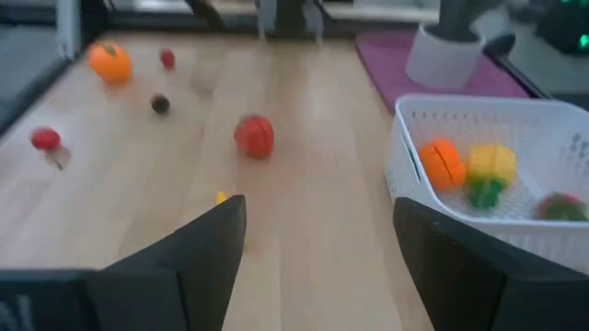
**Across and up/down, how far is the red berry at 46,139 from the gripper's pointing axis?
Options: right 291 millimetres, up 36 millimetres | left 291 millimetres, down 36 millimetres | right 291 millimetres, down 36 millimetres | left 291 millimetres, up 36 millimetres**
left 291 millimetres, down 36 millimetres

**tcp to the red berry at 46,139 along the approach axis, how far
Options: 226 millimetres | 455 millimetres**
226 millimetres

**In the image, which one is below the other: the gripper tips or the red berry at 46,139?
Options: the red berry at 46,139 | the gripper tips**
the gripper tips

